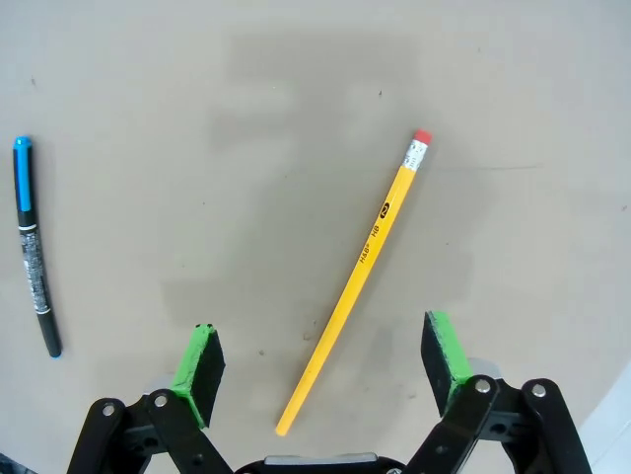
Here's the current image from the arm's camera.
[request] Pixel (189, 105) is how far from the camera?
[reply] 135 millimeters
[request] For the log: distance between pixel (115, 228) and pixel (189, 105)?
[reply] 69 millimeters
[request] At what distance from the camera does pixel (185, 198) appear?
[reply] 150 millimeters
[request] distance camera pixel (115, 228)
[reply] 153 millimeters
[request] What's the spatial distance between pixel (440, 246) and pixel (511, 243)?
[reply] 43 millimeters
[request] Estimate how far from the lens pixel (440, 246) is.
[reply] 167 millimeters
